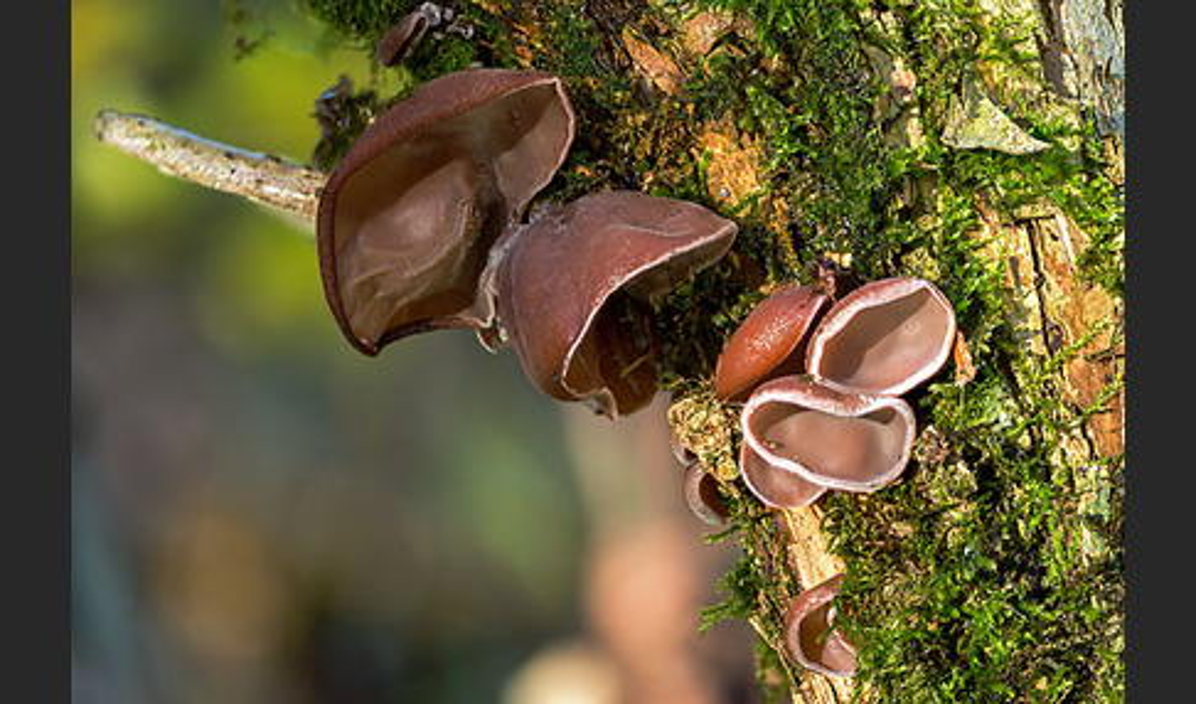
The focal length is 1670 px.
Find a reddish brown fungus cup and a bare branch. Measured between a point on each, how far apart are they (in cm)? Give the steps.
Reddish brown fungus cup: at (436, 200), depth: about 25.4 cm
Bare branch: at (212, 163), depth: about 29.7 cm
Difference across the image: about 4.5 cm
Depth difference = 29.7 - 25.4 = 4.3 cm
Total distance = sqrt(difference across the image^2 + depth difference^2) = sqrt(4.5^2 + 4.3^2) = 6.2 cm
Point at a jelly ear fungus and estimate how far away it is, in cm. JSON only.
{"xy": [599, 291], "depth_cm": 23.1}
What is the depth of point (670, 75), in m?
0.251
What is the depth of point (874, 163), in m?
0.238
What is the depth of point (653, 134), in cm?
25.1
